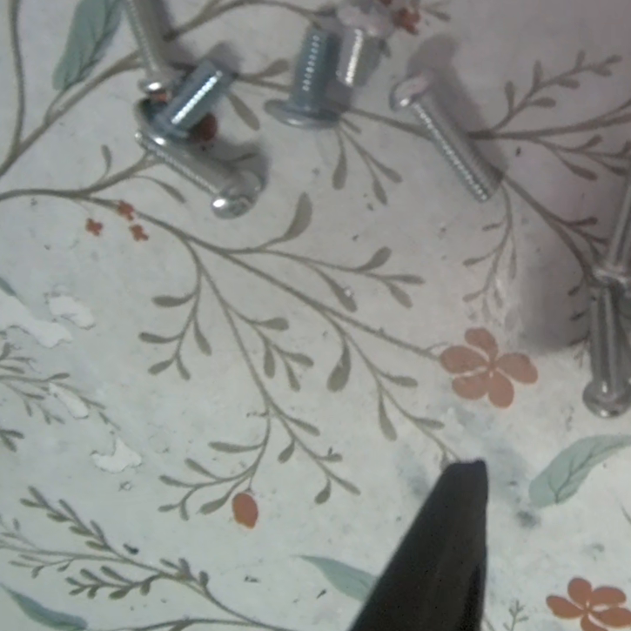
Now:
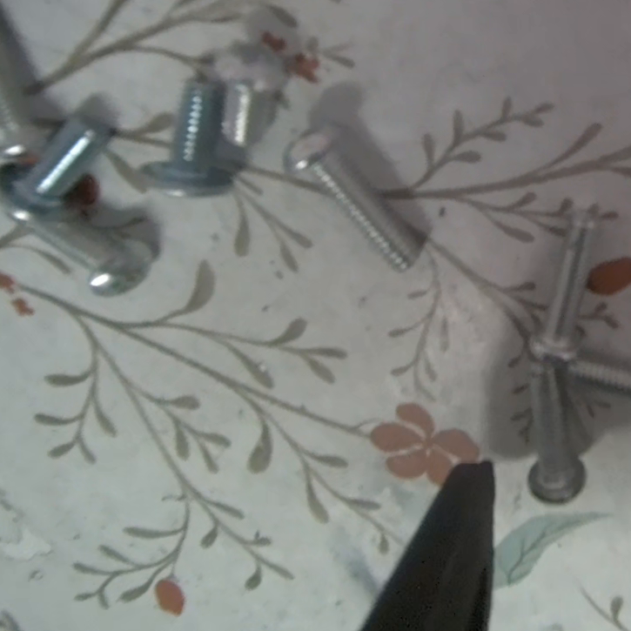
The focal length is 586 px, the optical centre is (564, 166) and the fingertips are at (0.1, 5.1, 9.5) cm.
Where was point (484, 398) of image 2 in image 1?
[545, 324]
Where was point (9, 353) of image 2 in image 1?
[122, 275]
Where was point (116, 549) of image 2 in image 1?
[200, 463]
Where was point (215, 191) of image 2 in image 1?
[323, 126]
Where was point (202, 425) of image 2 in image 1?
[289, 345]
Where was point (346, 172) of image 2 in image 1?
[439, 112]
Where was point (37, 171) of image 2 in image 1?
[173, 105]
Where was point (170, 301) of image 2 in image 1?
[270, 230]
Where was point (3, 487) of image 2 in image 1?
[104, 401]
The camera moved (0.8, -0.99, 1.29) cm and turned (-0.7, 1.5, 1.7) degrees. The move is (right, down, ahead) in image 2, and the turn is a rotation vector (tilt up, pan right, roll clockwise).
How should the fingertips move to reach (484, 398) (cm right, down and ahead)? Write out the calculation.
In image 1: (545, 324)
Lens distortion: small
Corrected for the turn = (545, 324) rotated by (0.7, -1.5, -1.7) degrees = (534, 317)
Shift in y = 317 − 398 = -81 px
Pixels from centre = 317 − 166 = 151 px
Depth = (focal length × move down − pixels from centre × move ahead) / shift = (586 × (-0.99) − 151 × 1.29) / (-81) = (-580.14 − 194.79) / (-81) = -774.93 / (-81) = 9.6 cm
Right of the camera ≈ -1.3 cm
Down from the camera ≈ 3.5 cm
From the fingertips = (right, down, depth) − fingertips = (-1.3, 3.5, 9.6) − (0.1, 5.1, 9.5) = (-1.4, -1.6, 0.1) cm
If I closed now, would that point be between the fingertips? maybe
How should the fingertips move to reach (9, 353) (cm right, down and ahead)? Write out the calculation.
In image 1: (122, 275)
Lens distortion: small
Corrected for the turn = (122, 275) rotated by (0.7, -1.5, -1.7) degrees = (102, 283)
Shift in x = 102 − 9 = 93 px
Pixels from centre = 102 − 564 = -462 px
Depth = (focal length × move right − pixels from centre × move ahead) / shift = (586 × 0.8 − (-462) × 1.29) / 93 = (468.8 − (-595.98)) / 93 = 1064.78 / 93 = 11.4 cm
Right of the camera ≈ -10.9 cm
Down from the camera ≈ 3.4 cm
From the fingertips = (right, down, depth) − fingertips = (-10.9, 3.4, 11.4) − (0.1, 5.1, 9.5) = (-11.0, -1.7, 1.9) cm
If I closed now, would that point be between the fingertips? no
